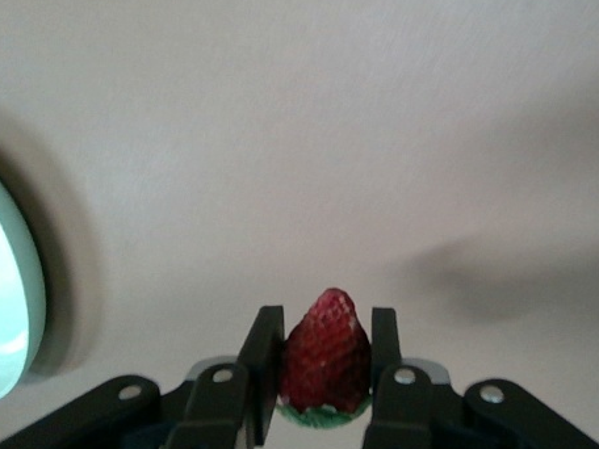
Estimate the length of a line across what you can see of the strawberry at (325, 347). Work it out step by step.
True size: about 3.6 cm
Edge pixels: (325, 292), (325, 426)
Apparent size = 426 - 292 = 134 px
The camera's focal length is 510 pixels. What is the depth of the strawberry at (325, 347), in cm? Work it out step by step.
Distance from the camera = focal length * true size / apparent size = 510 * 3.6 / 134 = 13.7 cm
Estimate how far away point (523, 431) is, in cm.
9.7
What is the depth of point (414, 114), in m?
0.21
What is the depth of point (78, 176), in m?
0.30
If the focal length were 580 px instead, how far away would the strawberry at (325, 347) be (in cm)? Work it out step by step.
Distance from the camera = focal length * true size / apparent size = 580 * 3.6 / 134 = 15.6 cm
